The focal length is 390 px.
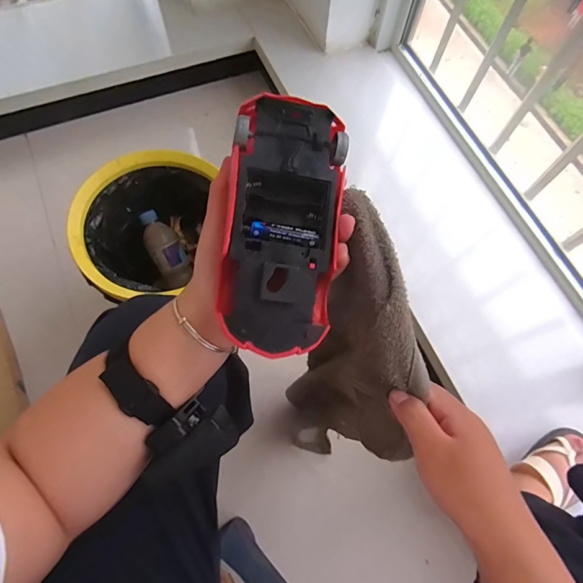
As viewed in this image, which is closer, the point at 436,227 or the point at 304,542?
the point at 304,542

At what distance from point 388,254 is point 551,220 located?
857 millimetres

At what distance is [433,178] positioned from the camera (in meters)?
1.138

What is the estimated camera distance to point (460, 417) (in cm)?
25.2

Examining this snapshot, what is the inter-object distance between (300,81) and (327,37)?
194 millimetres

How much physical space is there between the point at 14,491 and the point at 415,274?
126.8 centimetres

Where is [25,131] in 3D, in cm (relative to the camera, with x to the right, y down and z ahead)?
(-64.2, -38.7, 93.8)

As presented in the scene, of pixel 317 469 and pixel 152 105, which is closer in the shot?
pixel 317 469

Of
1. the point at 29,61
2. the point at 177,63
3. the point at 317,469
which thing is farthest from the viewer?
the point at 29,61

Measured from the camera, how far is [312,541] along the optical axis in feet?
2.430

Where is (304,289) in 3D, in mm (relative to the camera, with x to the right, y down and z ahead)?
(8, -1, 256)

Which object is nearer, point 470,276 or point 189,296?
point 189,296

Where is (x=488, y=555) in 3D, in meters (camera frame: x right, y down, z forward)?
(0.110, 0.148, 0.217)

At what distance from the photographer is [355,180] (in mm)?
1342

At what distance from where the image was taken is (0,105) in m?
0.872

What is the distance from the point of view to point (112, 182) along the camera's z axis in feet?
2.068

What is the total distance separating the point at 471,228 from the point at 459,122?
0.994 ft

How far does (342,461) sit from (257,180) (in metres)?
0.671

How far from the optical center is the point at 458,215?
44.01 inches

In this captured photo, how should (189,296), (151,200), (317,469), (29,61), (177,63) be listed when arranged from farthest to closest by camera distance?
(29,61), (177,63), (317,469), (151,200), (189,296)

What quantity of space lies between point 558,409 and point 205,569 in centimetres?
83.8

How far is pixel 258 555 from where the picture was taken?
24.29 inches

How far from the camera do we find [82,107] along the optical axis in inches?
37.27
